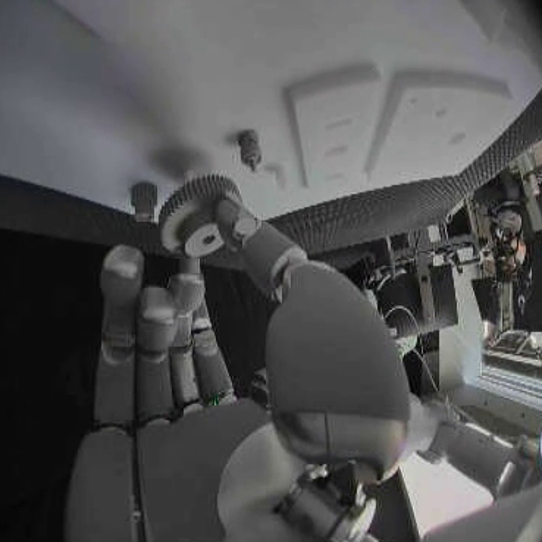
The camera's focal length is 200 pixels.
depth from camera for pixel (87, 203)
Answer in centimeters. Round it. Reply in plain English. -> The distance between the lens and pixel (87, 203) is 12 cm.
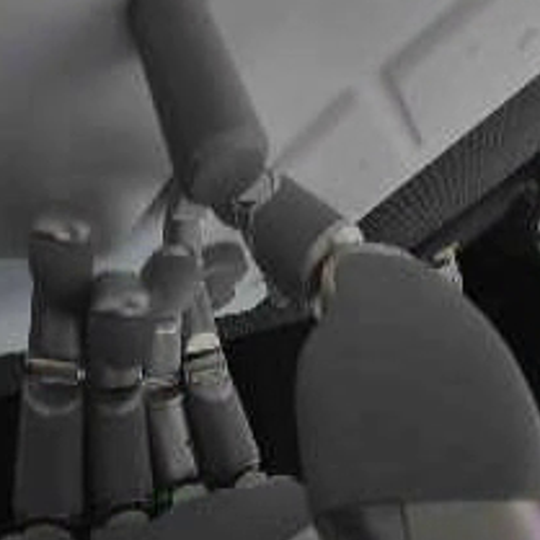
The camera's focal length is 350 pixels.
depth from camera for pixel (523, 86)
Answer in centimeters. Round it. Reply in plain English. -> The distance between the lens and pixel (523, 86) is 24 cm.
